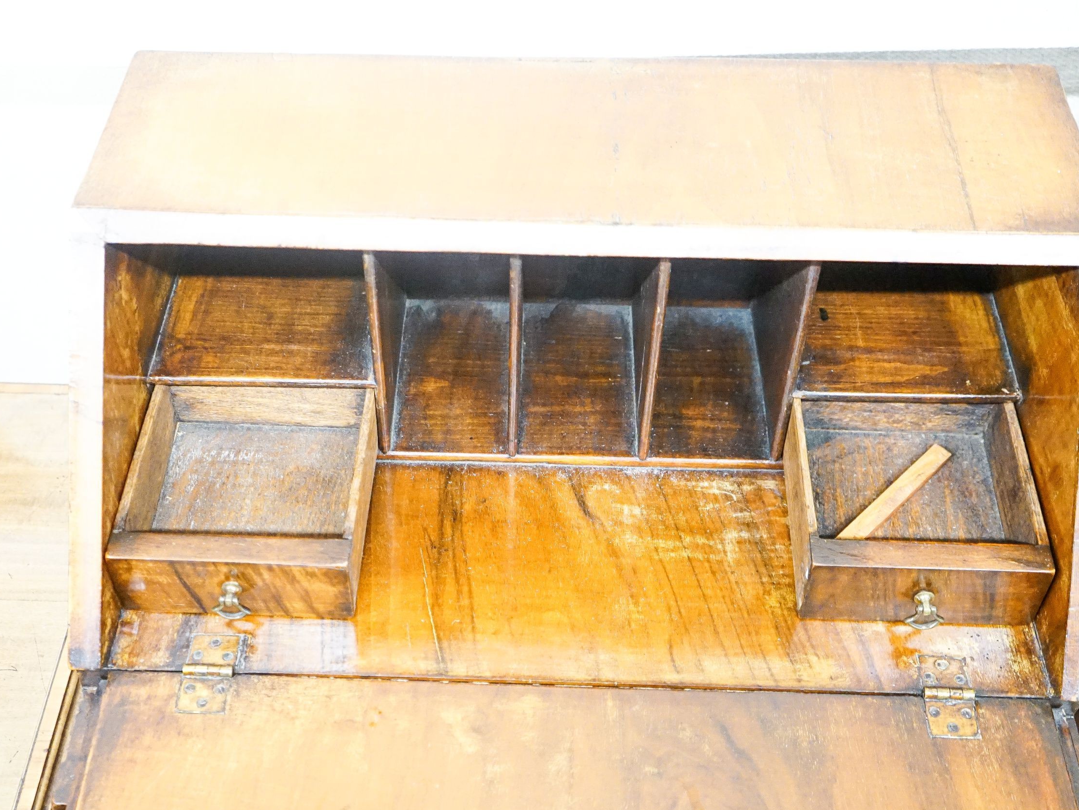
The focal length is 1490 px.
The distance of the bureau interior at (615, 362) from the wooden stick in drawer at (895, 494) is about 23.8 centimeters.
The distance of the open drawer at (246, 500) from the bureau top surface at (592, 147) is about 35.2 centimeters.
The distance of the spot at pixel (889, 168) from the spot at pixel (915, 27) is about 30.0 centimeters.
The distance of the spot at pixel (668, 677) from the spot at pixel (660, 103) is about 40.5 centimeters.
